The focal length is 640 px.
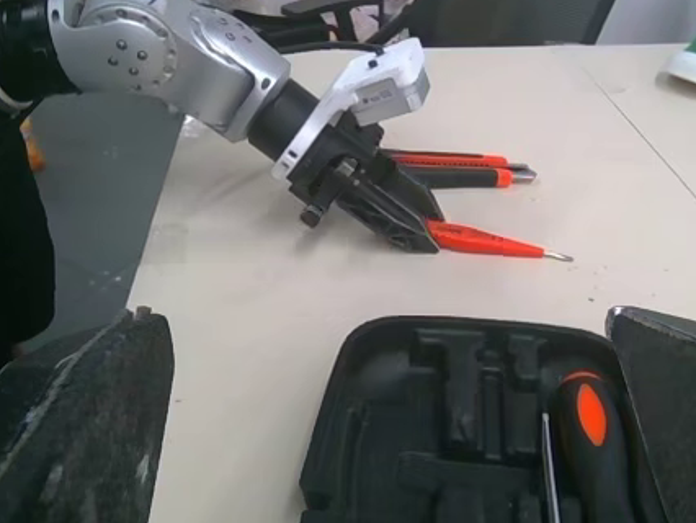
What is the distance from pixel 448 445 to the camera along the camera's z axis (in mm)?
278

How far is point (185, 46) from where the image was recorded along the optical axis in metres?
0.359

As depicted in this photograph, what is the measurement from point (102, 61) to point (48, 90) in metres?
0.047

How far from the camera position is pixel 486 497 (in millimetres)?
259

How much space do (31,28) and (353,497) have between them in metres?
0.300

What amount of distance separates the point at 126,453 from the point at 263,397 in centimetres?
24.3

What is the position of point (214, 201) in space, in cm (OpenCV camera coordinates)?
(-9.5, -4.2, 45.3)

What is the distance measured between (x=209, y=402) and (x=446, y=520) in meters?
0.131

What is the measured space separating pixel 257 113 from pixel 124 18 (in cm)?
8.9

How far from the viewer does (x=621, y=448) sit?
26.5cm

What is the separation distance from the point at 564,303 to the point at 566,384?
0.092 meters

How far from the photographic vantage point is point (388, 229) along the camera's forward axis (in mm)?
404

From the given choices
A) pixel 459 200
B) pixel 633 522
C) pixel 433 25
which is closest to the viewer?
pixel 633 522

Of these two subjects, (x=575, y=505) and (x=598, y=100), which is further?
(x=598, y=100)

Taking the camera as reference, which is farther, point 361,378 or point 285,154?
point 285,154

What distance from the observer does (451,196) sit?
1.518ft

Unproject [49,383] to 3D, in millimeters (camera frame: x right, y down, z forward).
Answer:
(-31, 13, 66)

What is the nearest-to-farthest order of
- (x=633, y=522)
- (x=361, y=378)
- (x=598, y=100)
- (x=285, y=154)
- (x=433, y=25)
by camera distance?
(x=633, y=522)
(x=361, y=378)
(x=285, y=154)
(x=598, y=100)
(x=433, y=25)

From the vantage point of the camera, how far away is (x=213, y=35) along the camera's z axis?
0.371 m

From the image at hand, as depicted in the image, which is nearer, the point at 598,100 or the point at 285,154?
the point at 285,154

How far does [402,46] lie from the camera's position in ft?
1.226

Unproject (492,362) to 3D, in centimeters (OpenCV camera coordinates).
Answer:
(6.9, 4.8, 31.0)

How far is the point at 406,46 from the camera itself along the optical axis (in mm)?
372
